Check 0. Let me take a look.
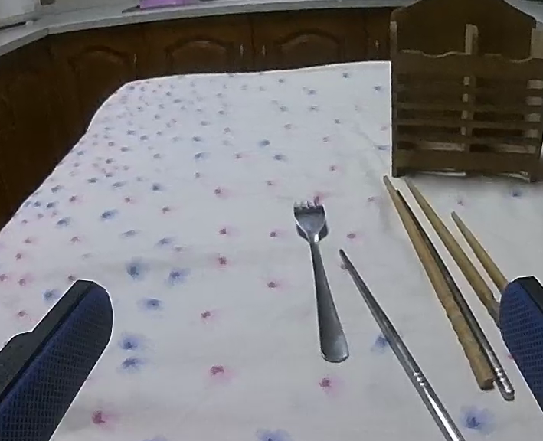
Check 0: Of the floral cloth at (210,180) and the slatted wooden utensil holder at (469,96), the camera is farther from the floral cloth.
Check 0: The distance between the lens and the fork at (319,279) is 0.307m.
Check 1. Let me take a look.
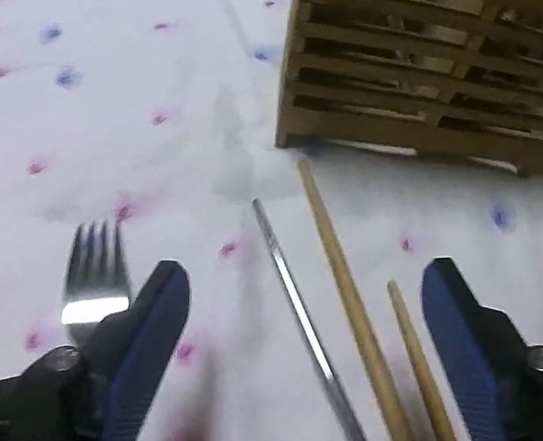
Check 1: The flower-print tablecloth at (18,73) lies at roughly 0.219m from the camera.
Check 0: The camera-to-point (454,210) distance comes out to 0.362m.
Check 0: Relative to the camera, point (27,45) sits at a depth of 1.282m.
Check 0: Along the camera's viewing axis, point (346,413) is 0.217m out.
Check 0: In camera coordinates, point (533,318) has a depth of 0.089m.
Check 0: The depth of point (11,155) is 1.239m.
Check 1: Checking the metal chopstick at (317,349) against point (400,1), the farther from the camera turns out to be the metal chopstick at (317,349).
